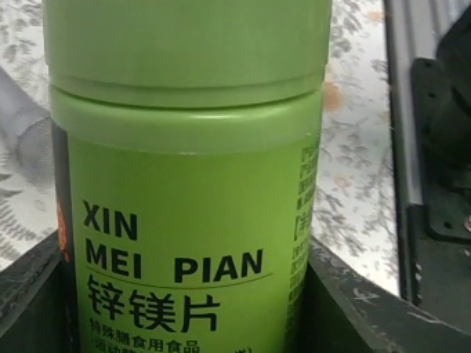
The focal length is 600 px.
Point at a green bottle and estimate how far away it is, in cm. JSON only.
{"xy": [187, 43], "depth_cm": 8.3}
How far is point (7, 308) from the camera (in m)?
0.09
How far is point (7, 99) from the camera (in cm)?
49.8
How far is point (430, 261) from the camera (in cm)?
46.6
